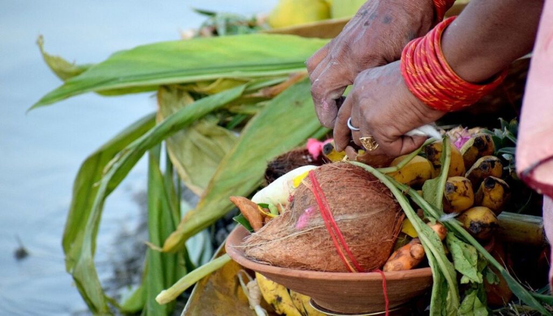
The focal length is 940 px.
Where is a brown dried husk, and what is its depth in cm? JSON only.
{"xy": [350, 216], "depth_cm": 79.3}
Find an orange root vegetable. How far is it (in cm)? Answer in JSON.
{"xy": [405, 257], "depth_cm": 79.1}
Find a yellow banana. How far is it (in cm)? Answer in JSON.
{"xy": [412, 171], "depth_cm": 86.7}
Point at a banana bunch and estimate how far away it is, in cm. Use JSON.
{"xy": [463, 181], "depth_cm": 83.7}
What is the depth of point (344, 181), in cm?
81.3
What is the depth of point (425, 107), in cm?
75.3
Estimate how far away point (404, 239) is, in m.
0.82
